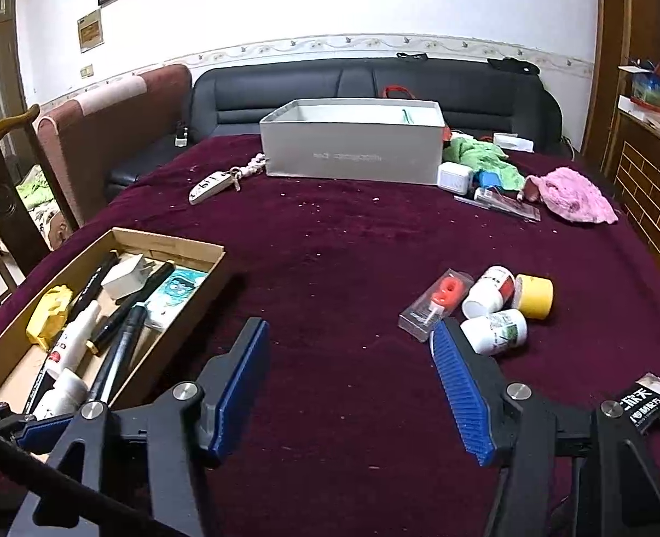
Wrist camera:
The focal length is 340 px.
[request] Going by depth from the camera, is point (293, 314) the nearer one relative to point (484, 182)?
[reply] Yes.
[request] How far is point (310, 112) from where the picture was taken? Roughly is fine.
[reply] Around 621 mm.
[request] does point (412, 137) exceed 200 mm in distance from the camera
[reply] Yes.
